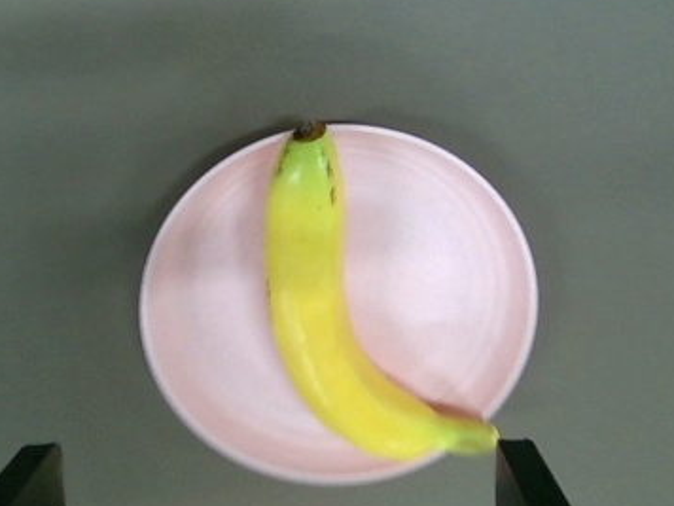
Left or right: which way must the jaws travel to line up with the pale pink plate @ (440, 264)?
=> right
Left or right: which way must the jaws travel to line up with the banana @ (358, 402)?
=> right
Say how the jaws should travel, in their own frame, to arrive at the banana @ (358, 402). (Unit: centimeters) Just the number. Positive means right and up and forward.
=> (2.8, -7.5, 20.4)
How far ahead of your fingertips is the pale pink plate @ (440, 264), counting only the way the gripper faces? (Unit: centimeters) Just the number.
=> 21.8
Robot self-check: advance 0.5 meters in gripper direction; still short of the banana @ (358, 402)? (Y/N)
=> N
